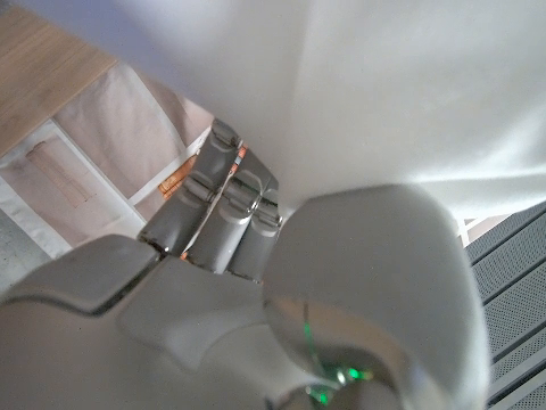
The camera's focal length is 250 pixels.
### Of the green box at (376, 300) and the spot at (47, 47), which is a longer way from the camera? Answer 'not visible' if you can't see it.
not visible

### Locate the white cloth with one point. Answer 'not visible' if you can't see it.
(369, 79)

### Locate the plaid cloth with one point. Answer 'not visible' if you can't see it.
not visible

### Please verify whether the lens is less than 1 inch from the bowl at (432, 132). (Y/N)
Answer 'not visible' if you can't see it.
not visible

